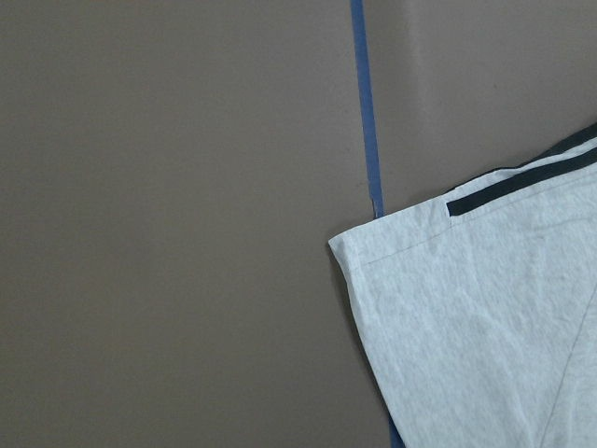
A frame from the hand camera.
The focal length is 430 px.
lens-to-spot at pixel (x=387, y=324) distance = 306 mm
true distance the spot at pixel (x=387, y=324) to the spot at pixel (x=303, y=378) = 69 mm
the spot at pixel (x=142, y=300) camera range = 274 mm
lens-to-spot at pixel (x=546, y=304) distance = 343 mm
